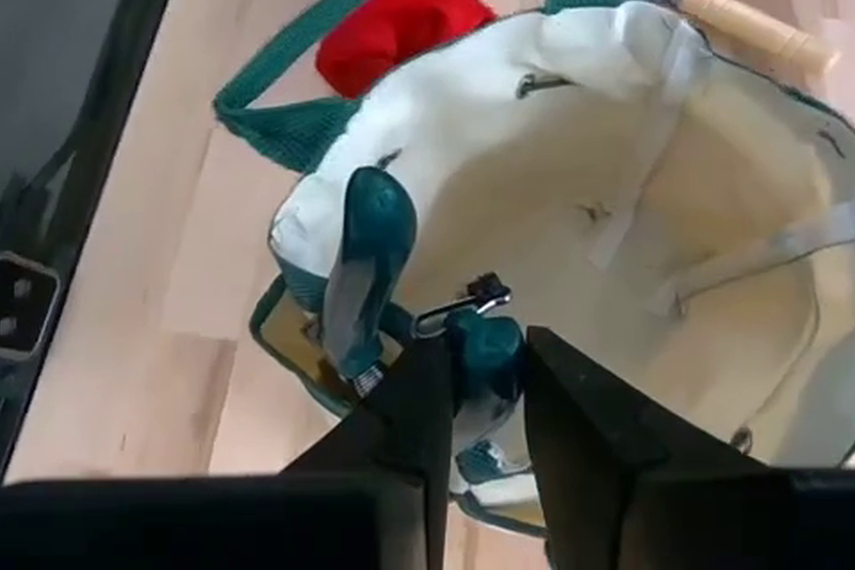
Q: If the gripper were to line up with the green-handled pruners @ (366, 268), would it shift left or right?
A: left
Q: To reach the loop handle @ (305, 107), how far do I go left or right, up or down, forward or back?
A: 5.1 cm to the left, 3.5 cm up, 8.0 cm forward
Q: Along the approach direction, how far must the gripper still advance to reach the green-handled pruners @ (366, 268)?
A: 0.9 cm
Q: In the wrist camera, up or down from the end effector centerline, how far is the green-handled pruners @ (366, 268)?
A: 1.2 cm up
